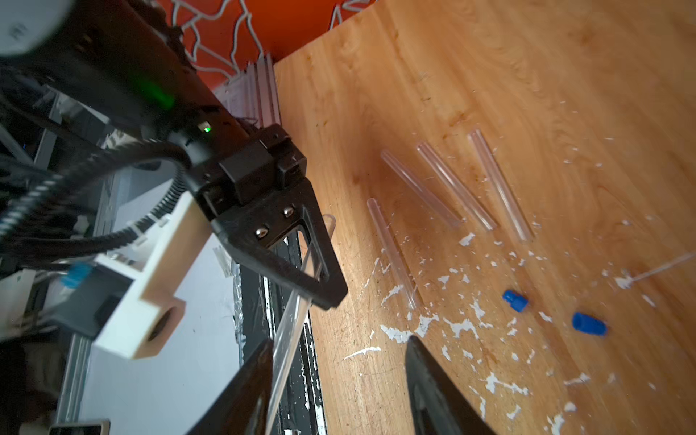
- Using clock directions with 12 straight ahead, is the test tube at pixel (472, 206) nearer 3 o'clock or 9 o'clock for someone behind the camera facing the same way? Return JSON.
- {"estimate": "3 o'clock"}
- Suppose the picture is mirrored left-to-right. Is the blue stopper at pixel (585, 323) then to the right or left of the test tube? Return JSON.
- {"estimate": "left"}
- Which direction in the picture, right or left, would the blue stopper travel if it were pushed directly toward the gripper? Return JSON.
- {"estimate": "left"}
- Viewing this photo on a small screen that starts at the top and scrolls down, which of the test tube or the blue stopper comes into view last? Return JSON.
- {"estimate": "the blue stopper"}
- If this photo were flipped upside down, would the test tube appear above the blue stopper? Return JSON.
- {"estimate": "no"}
